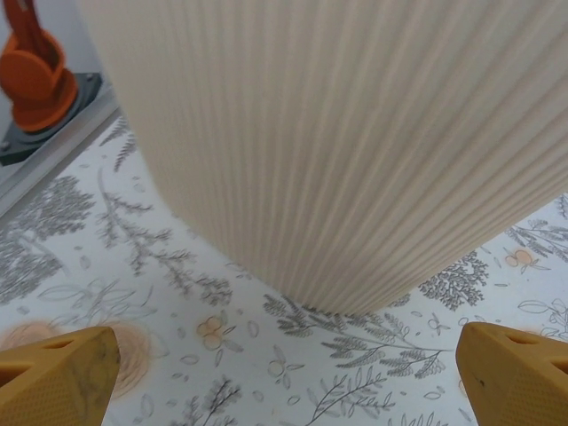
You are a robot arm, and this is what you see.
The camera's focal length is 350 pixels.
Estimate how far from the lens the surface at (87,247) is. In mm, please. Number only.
211

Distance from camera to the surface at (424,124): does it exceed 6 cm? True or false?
true

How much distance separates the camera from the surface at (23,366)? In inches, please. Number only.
2.8

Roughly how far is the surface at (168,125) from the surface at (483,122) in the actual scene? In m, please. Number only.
0.114

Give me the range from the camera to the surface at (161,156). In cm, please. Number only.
17.3

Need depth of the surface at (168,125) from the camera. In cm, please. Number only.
14.3

